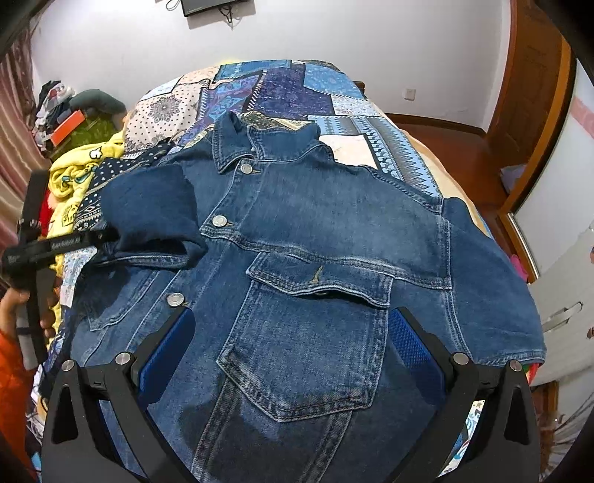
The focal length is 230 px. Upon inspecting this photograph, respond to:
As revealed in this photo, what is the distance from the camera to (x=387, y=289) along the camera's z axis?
0.614 feet

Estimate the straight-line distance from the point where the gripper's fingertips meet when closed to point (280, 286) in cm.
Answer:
6.7

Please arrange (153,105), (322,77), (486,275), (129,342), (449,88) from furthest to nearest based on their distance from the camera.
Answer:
1. (449,88)
2. (322,77)
3. (153,105)
4. (486,275)
5. (129,342)

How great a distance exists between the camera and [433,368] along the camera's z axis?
0.06 metres

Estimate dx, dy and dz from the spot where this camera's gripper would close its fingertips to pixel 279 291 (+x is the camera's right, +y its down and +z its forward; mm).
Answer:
(-10, 2, 64)

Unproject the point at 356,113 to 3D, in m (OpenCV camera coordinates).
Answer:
(0.162, -0.324, 0.481)

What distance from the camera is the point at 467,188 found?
1.01 metres

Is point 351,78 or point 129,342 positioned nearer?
point 129,342

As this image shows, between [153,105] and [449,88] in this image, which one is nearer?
[153,105]

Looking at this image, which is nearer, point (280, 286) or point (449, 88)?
point (280, 286)

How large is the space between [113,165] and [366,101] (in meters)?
0.71

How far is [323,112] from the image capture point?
0.49m

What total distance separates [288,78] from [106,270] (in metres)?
0.62

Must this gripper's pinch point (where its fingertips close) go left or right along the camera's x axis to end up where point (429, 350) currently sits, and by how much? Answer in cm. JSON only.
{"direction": "right", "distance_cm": 5.1}

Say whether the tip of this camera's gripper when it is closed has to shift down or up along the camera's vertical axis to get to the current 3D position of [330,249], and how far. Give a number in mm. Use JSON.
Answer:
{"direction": "up", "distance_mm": 33}

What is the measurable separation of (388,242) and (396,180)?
0.342 ft

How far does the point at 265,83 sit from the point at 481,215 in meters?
1.19

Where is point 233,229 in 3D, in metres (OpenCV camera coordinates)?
(-0.060, -0.018, 0.240)

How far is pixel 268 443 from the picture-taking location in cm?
9.5

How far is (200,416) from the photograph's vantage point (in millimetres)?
106

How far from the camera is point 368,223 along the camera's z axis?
241 millimetres

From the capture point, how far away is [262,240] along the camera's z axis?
9.24 inches

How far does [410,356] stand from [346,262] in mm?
135

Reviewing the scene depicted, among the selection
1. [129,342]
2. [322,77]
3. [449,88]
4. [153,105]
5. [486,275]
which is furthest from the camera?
[449,88]

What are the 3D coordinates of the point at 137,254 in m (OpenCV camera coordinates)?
(-0.166, 0.009, 0.211)

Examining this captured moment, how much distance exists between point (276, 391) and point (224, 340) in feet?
0.18

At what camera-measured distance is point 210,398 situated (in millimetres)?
117
